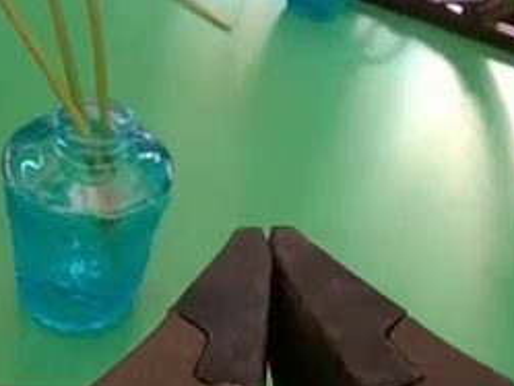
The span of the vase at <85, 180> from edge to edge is 0.064 meters.
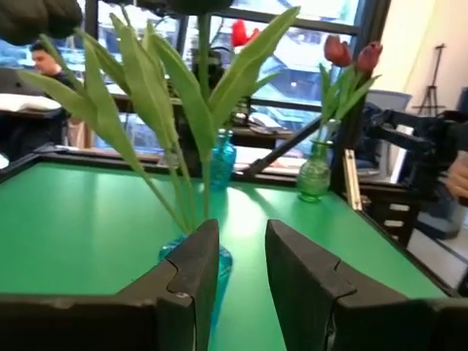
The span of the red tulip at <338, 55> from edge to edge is 0.043 meters.
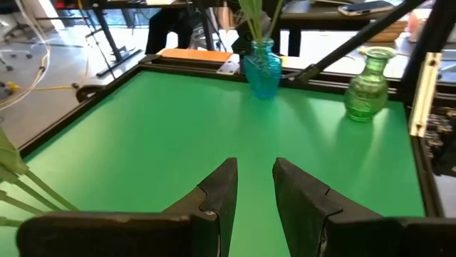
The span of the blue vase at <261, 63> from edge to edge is 0.085 meters.
